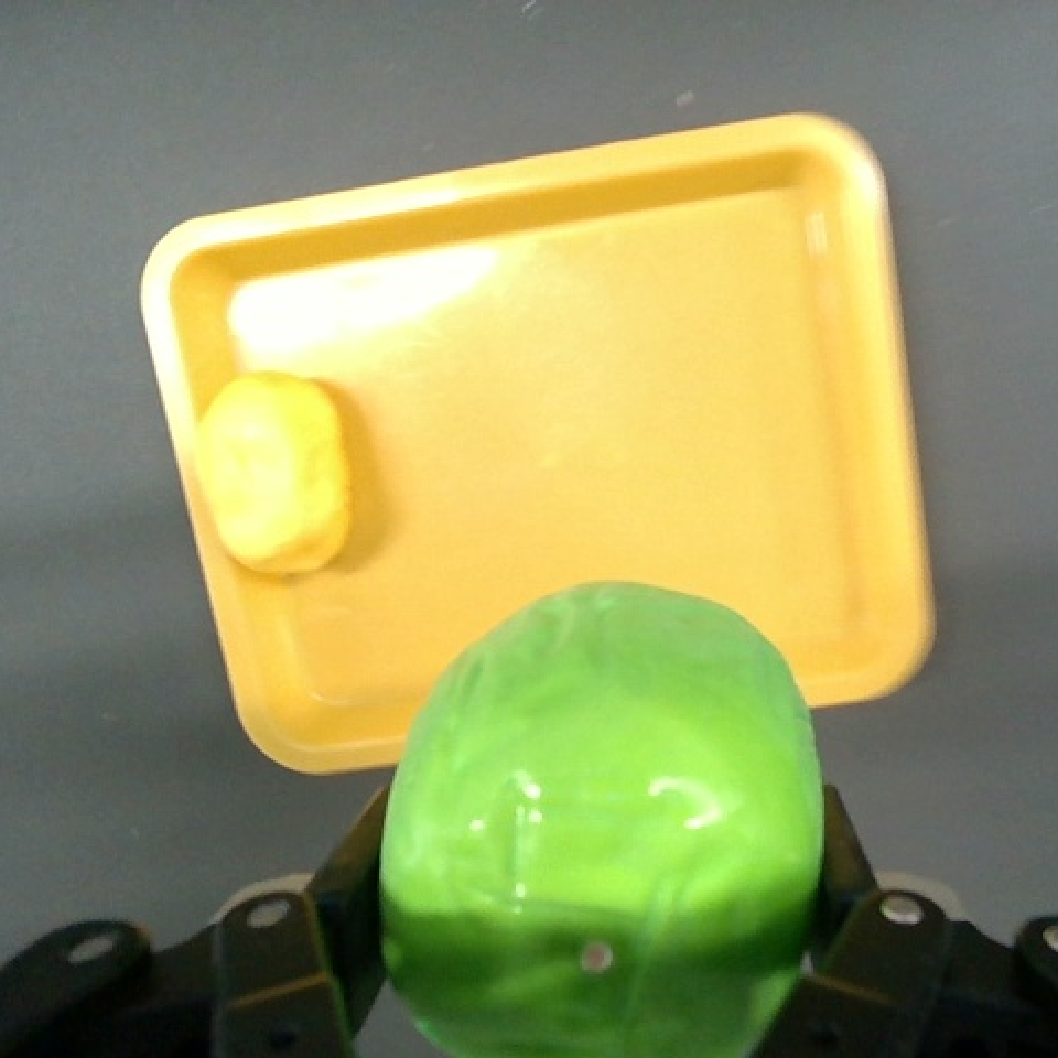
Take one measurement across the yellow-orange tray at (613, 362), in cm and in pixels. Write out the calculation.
True size ≈ 32.9 cm
Opposite edges: (188, 498), (906, 396)
Apparent size = √((906 − 188)² + (498 − 396)²) = 725 px
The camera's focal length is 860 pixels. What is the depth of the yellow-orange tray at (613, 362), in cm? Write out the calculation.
Distance from the camera = focal length × true size ÷ apparent size = 860 × 32.9 ÷ 725 = 39.0 cm
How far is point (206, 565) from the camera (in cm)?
39.5
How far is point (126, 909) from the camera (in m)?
0.450
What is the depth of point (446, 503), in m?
0.414
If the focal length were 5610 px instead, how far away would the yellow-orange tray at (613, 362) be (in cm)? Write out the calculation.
Distance from the camera = focal length × true size ÷ apparent size = 5610 × 32.9 ÷ 725 = 254.6 cm
